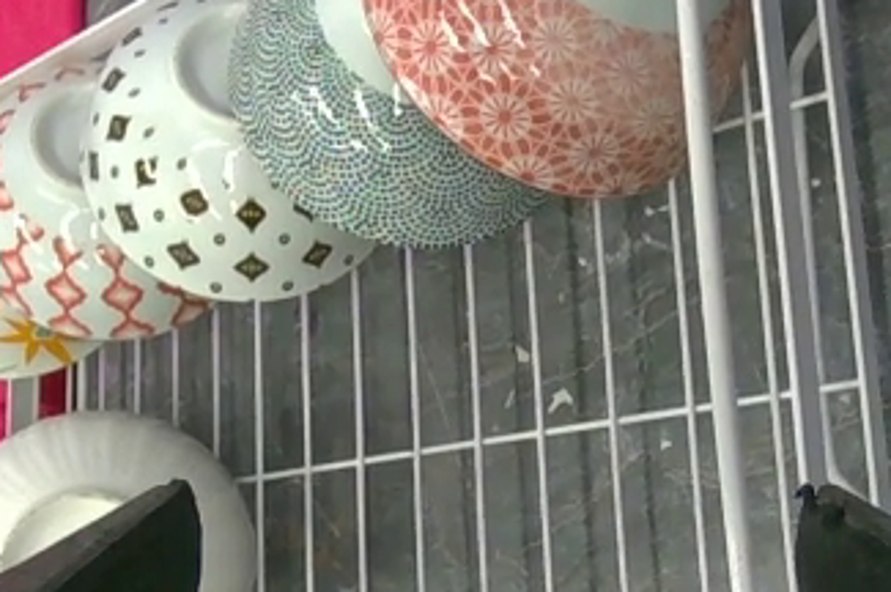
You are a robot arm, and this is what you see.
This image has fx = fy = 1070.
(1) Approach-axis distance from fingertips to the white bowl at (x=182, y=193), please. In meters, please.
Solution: 0.186 m
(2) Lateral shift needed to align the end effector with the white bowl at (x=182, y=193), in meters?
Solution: 0.101 m left
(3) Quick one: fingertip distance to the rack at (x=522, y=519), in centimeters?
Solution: 25.6 cm
